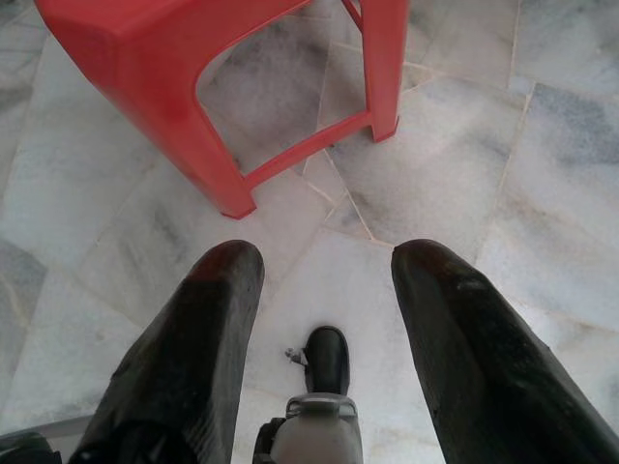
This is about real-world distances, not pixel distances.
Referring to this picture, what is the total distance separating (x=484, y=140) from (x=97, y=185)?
2.271ft

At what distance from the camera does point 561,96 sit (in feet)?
2.193

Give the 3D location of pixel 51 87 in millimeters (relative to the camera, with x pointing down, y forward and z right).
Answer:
(-268, 753, -495)

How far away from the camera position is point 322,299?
2.164 feet

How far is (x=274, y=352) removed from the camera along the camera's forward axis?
2.157 feet

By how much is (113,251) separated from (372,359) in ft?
1.605

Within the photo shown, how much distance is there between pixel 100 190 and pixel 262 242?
31.6cm

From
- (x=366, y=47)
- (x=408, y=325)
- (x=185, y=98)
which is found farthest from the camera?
(x=366, y=47)

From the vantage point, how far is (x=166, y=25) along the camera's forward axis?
24.1cm

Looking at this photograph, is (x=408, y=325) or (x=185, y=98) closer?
(x=408, y=325)

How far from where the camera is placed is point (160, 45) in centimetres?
25.1

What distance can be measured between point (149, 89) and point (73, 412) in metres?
0.651

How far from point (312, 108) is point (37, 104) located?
1.744 feet

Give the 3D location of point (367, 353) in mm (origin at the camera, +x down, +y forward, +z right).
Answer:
(209, 645, 96)

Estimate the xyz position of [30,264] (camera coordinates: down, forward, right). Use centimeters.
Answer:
(6.9, 71.0, -50.6)

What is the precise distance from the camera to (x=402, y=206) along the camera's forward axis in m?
0.666

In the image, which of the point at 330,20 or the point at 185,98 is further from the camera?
the point at 330,20

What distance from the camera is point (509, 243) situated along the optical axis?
64.9 centimetres

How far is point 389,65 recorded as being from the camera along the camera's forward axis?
17.62 inches

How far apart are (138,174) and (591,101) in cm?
80.0

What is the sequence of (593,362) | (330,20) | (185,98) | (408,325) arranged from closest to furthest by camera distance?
(408,325)
(185,98)
(593,362)
(330,20)

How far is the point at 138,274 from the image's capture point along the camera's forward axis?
2.267 feet

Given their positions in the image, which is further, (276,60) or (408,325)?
(276,60)
